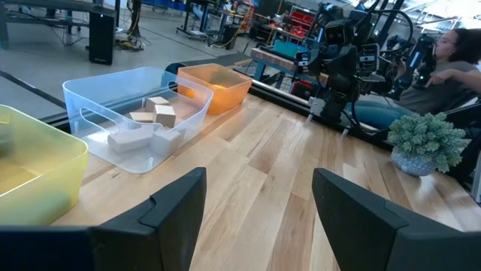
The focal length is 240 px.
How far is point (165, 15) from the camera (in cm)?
602.0
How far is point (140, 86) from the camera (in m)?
0.438
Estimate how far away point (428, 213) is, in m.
0.445
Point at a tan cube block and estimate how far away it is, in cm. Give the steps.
Location: (164, 114)
Opposite edges: (153, 114), (175, 117)
Span in pixels = √((175 - 153)² + (117 - 114)²) = 22 px
Real span ≈ 3.2 cm
Depth = focal length · real span / span in pixels = 240 · 3.2 / 22 = 34.9 cm
